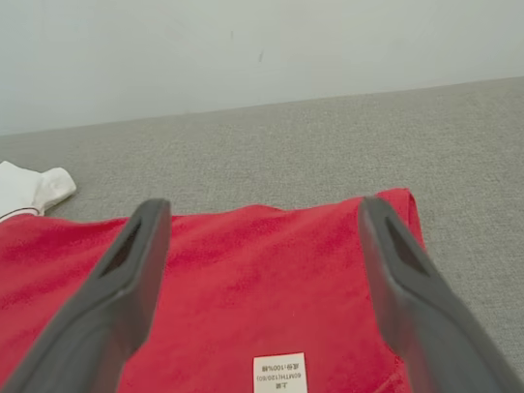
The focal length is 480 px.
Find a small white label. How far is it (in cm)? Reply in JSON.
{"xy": [277, 369], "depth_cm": 22.9}
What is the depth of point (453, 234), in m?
0.290
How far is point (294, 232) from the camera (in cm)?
29.7
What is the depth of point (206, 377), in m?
0.231
